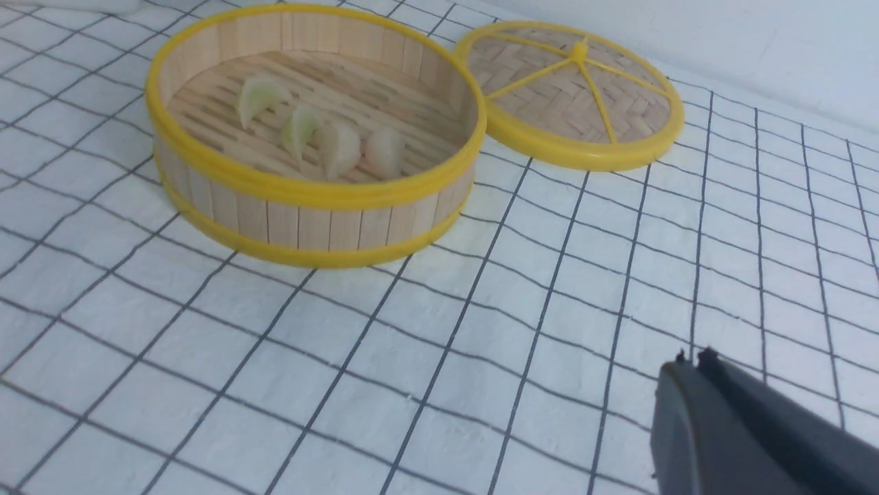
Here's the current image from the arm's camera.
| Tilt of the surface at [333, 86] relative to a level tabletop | 4° |
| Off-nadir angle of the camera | 48° |
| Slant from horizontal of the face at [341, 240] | 88° |
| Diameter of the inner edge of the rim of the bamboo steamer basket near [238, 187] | 21.2cm |
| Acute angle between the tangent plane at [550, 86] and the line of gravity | 86° |
